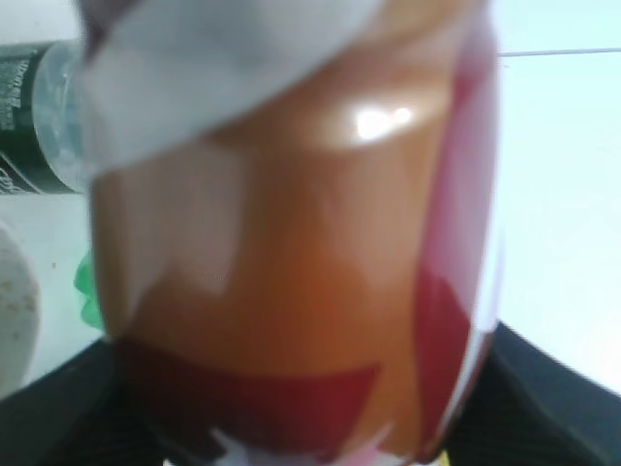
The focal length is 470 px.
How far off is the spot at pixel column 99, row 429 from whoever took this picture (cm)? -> Approximately 7.0 centimetres.
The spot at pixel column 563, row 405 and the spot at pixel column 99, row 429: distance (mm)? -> Best guess: 66 millimetres.
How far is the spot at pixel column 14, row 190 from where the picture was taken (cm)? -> It's 17.8 centimetres away.
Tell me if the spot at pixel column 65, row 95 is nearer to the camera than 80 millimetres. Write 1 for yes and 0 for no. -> 0
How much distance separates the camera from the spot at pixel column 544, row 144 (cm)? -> About 40.1 centimetres.
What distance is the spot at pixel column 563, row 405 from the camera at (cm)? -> 6.7 centimetres or so.
